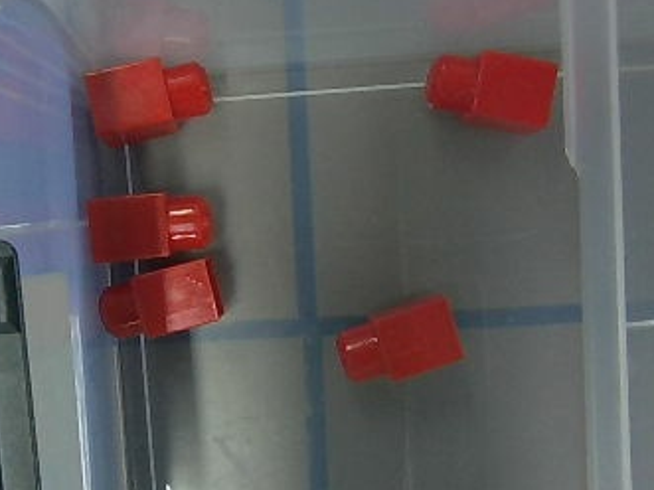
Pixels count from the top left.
Measured from the camera, the spot at (85, 281) is 0.422 meters away.
The distance between the lens and the spot at (510, 40) is 0.453 meters.
Comparing the spot at (457, 40) with the spot at (36, 435), the object at greater depth is the spot at (457, 40).
The estimated depth of the spot at (526, 212) from the camera is 0.477 meters.
The spot at (526, 212) and the spot at (76, 194) sit about 0.225 meters from each other.
Looking through the camera, the spot at (76, 194) is about 0.424 meters away.
From the look of it, the spot at (131, 471) is 0.464 meters from the camera.
